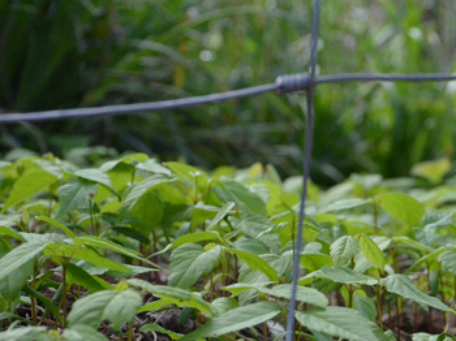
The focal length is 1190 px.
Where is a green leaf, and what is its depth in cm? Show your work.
Position in the image: (237, 320)
Edges: (183, 337), (280, 305)
Apparent span = sqrt((280 - 183)^2 + (337 - 305)^2) = 102 px
Real span: about 5.6 cm
Distance = focal length * real span / apparent span = 1190 * 5.6 / 102 = 65.3 cm
